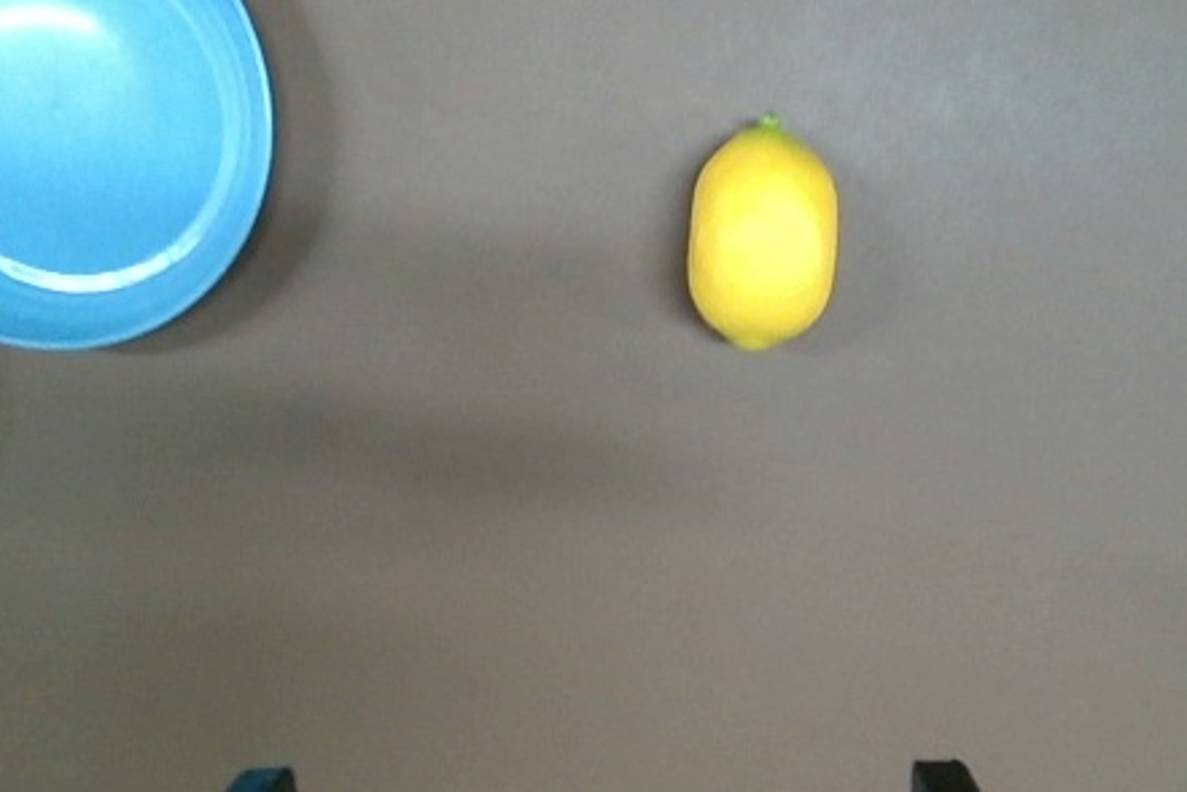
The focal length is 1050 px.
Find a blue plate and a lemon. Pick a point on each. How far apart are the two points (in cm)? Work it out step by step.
Blue plate: pixel (39, 90), depth ≈ 43.3 cm
Lemon: pixel (763, 238), depth ≈ 39.1 cm
Difference across the image ≈ 30.7 cm
Depth difference = 43.3 - 39.1 = 4.2 cm
Straight-line distance = √(difference across the image² + depth difference²) = √(30.7² + 4.2²) = 31.0 cm
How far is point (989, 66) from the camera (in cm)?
43.4
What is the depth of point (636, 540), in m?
0.482
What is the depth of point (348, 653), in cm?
49.6
